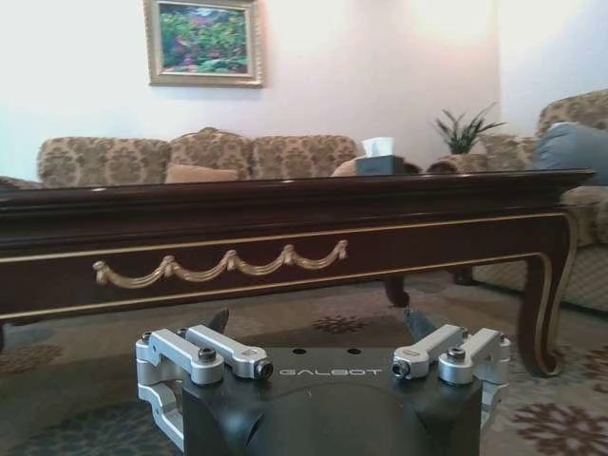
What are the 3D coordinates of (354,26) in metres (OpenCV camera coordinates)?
(0.435, -1.631, 2.949)

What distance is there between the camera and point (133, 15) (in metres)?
2.522

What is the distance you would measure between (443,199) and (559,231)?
14.16 inches

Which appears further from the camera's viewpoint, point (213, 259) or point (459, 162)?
point (459, 162)

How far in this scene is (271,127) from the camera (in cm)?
280.8

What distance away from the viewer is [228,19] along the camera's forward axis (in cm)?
267.3

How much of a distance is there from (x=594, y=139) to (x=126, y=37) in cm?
274.6

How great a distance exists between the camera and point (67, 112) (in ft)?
8.013

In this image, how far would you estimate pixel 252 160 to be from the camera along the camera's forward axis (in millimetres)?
2515

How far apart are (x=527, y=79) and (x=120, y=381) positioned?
3.573 meters

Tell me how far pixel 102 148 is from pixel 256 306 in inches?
55.76

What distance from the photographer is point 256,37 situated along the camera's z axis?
8.963 feet

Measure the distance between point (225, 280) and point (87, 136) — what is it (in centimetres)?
233.6

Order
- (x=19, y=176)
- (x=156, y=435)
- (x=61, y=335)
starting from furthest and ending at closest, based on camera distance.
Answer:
1. (x=19, y=176)
2. (x=61, y=335)
3. (x=156, y=435)

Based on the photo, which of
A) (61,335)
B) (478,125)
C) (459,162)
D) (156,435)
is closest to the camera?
(156,435)

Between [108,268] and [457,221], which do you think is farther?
[457,221]

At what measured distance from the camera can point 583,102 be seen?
6.108 feet

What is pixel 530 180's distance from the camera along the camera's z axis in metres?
0.823

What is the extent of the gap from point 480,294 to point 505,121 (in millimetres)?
2291

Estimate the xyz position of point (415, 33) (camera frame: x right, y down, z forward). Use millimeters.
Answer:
(966, -1650, 3095)

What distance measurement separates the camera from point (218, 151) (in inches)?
96.14

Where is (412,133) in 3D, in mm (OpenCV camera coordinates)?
(944, -815, 3119)

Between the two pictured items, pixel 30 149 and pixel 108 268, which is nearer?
pixel 108 268
